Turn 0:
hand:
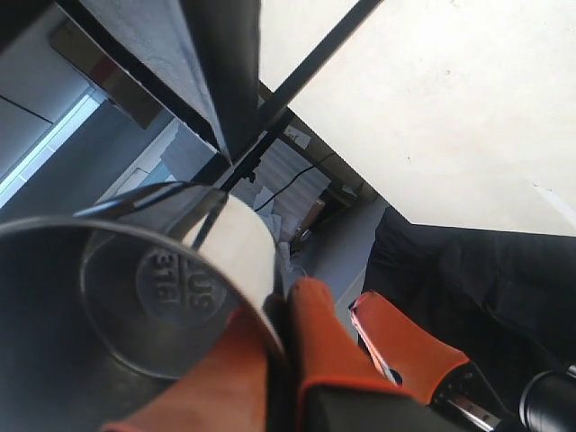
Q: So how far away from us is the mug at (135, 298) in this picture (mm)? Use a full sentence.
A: The range from the camera to the mug at (135, 298) is 143 millimetres.
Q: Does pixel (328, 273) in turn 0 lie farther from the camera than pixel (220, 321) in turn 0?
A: yes
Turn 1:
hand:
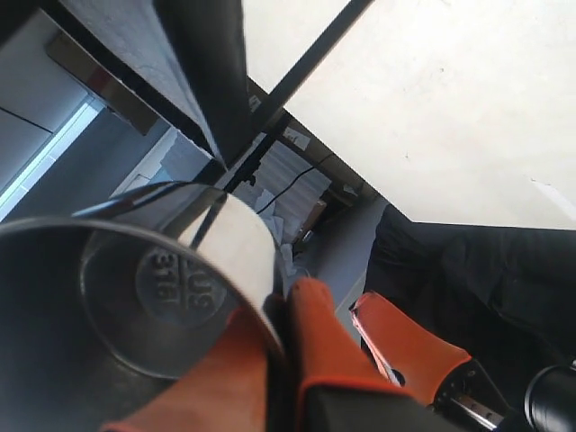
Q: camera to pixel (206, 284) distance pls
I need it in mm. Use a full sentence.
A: Pixel (206, 284) sits 139 millimetres from the camera.
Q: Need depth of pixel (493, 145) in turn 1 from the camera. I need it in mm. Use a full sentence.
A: Looking through the camera, pixel (493, 145) in turn 1 is about 391 millimetres away.
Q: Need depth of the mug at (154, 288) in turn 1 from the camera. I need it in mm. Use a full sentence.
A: Along the camera's viewing axis, the mug at (154, 288) in turn 1 is 142 millimetres out.
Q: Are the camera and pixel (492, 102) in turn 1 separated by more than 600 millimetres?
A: no
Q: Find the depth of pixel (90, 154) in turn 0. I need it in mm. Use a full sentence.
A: The distance between the camera and pixel (90, 154) in turn 0 comes out to 2847 millimetres.
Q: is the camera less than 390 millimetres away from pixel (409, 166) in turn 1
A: no
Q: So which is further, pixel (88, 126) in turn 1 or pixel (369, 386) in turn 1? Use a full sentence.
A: Of pixel (88, 126) in turn 1 and pixel (369, 386) in turn 1, the more remote from the camera is pixel (88, 126) in turn 1.
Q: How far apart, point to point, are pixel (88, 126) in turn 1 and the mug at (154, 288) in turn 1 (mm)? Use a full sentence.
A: The direct distance between pixel (88, 126) in turn 1 and the mug at (154, 288) in turn 1 works out to 2680 millimetres.
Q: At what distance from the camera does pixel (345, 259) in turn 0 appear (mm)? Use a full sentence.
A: Pixel (345, 259) in turn 0 lies at roughly 1435 millimetres from the camera.
